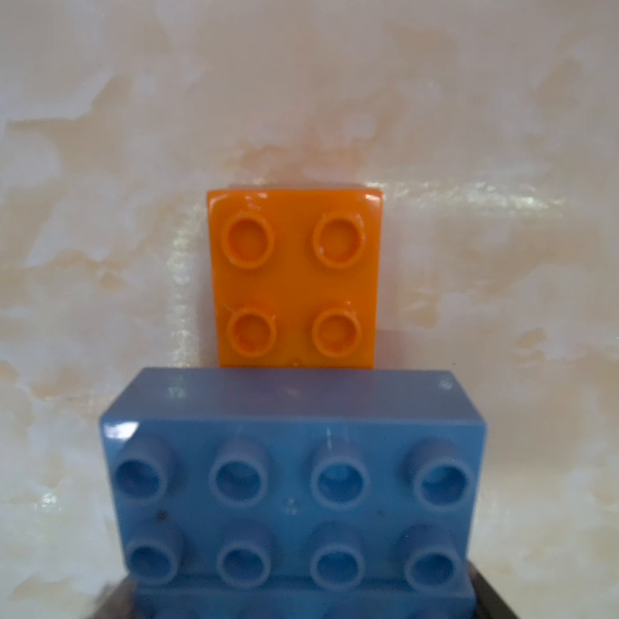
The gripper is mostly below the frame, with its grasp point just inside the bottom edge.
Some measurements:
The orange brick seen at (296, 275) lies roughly 0.066 m from the fingertips.
